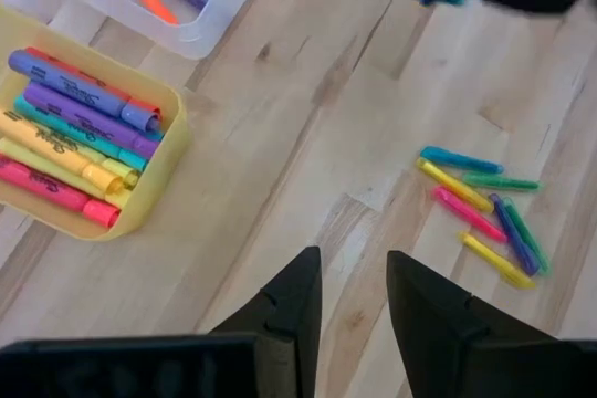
Q: When the yellow marker at <457, 187> and the purple marker at <85, 92> are slid together sideways, which edge of the yellow marker at <457, 187> makes contact, left or right?
A: left
Q: Would it be wrong to say the gripper is to the right of the yellow marker at <457, 187> in the wrist camera image?
A: yes
Q: If the gripper moved left, as seen from its wrist camera, would that carry it toward the purple marker at <85, 92>?
A: yes
Q: If you ran np.flipud on the photo, which side would the yellow bin at <4, 32> appear on, right or left?
A: left
Q: If this image were displayed mirrored, would the part of the yellow bin at <4, 32> show up on the left or right half?
A: right
Q: Which side of the photo, bottom or top, should a crop start from so that the purple marker at <85, 92> disappears before the yellow marker at <457, 187>?
A: top
